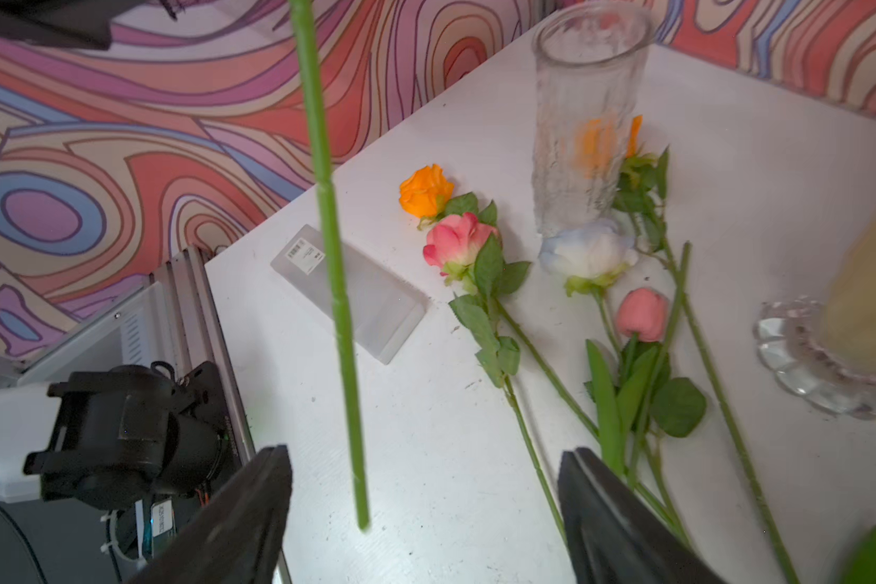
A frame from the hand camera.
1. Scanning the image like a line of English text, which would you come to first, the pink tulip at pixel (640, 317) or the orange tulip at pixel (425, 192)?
The orange tulip
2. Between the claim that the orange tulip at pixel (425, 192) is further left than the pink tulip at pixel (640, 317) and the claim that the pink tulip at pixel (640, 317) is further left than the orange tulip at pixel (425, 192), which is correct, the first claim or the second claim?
The first claim
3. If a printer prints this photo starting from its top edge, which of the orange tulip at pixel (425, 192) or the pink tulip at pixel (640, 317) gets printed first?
The orange tulip
